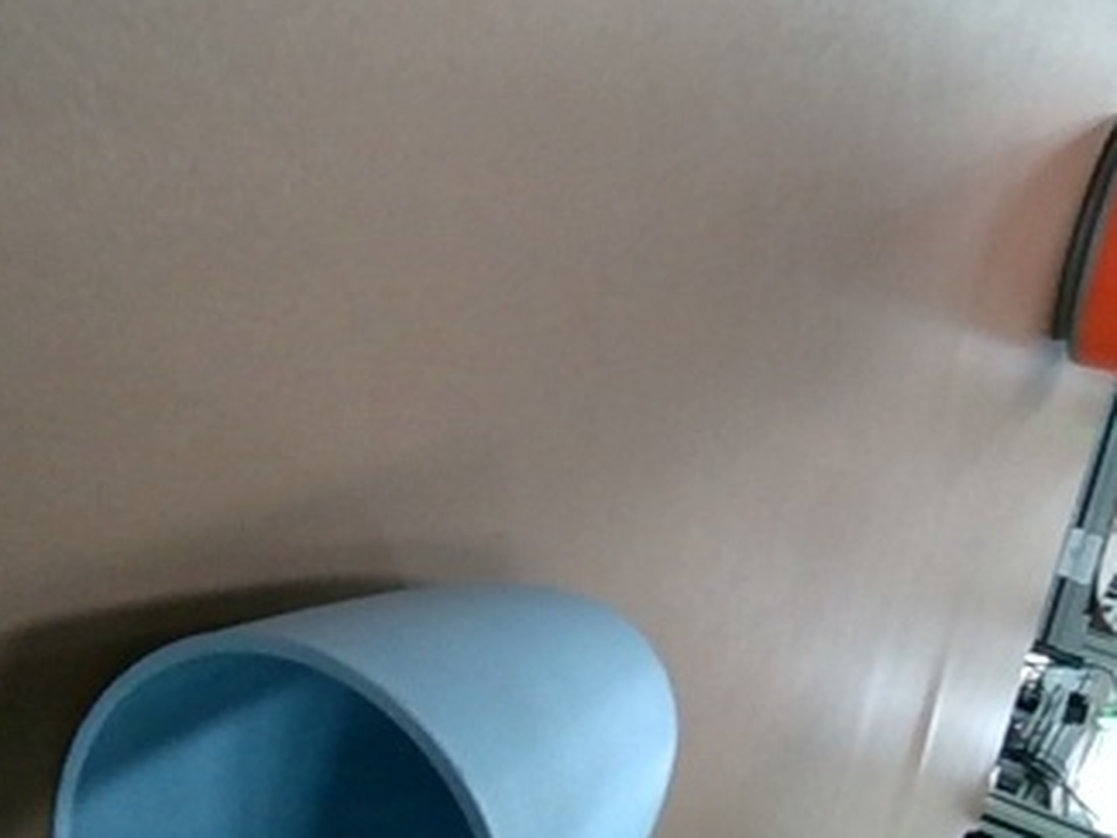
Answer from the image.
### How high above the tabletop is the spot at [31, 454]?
around 0.0 centimeters

